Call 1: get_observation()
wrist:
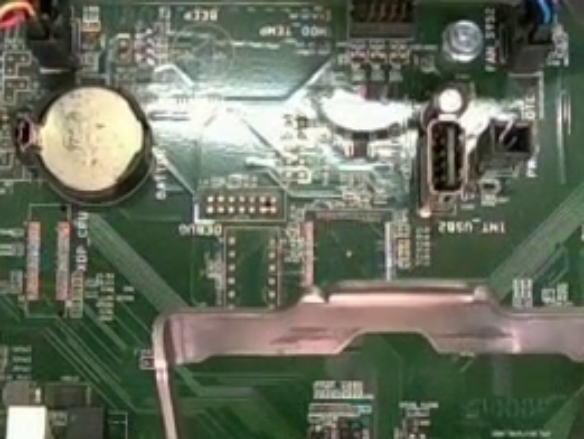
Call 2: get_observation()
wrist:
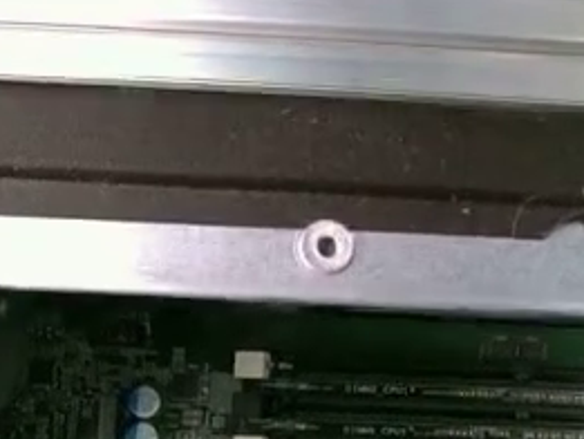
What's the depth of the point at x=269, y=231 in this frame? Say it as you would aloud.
Eight centimetres
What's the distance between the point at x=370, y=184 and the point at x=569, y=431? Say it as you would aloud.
Seventeen centimetres
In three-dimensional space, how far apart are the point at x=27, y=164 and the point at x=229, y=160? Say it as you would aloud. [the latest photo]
Two centimetres
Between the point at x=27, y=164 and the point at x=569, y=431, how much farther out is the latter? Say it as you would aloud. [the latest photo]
Fourteen centimetres
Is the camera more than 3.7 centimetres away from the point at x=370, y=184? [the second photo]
Yes
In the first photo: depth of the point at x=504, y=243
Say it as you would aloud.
Seventeen centimetres
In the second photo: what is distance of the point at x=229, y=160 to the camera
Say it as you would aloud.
Eight centimetres
